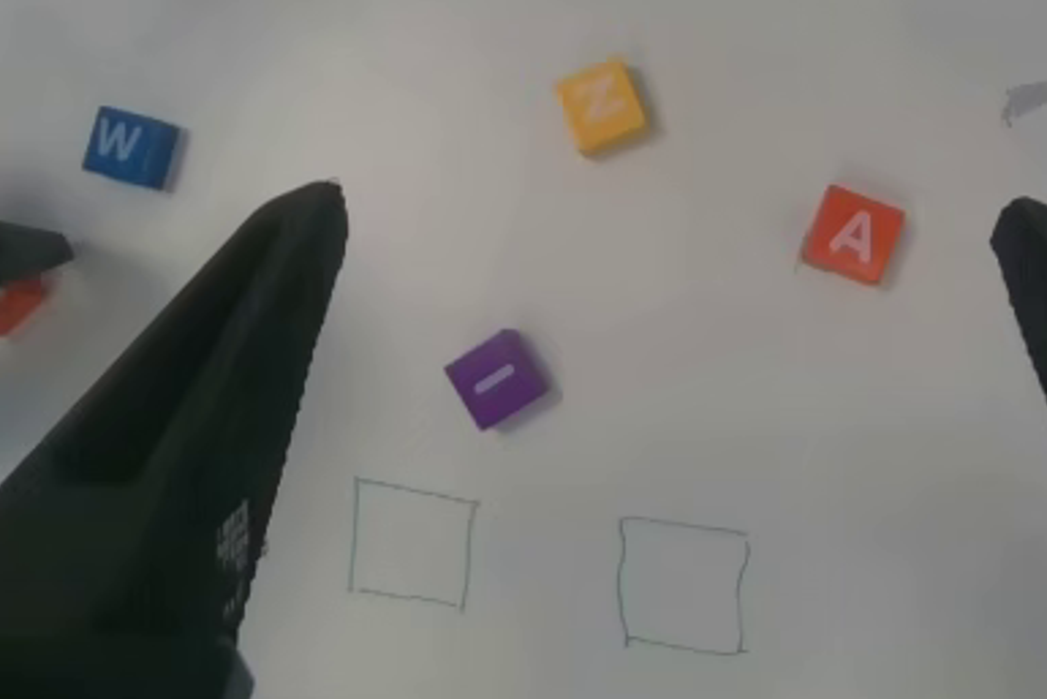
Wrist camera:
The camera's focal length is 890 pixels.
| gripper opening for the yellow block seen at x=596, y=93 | 2.8 centimetres |
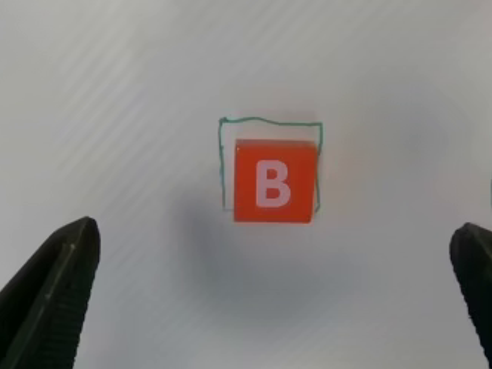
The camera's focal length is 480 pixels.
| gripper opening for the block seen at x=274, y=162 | 3.0 centimetres |
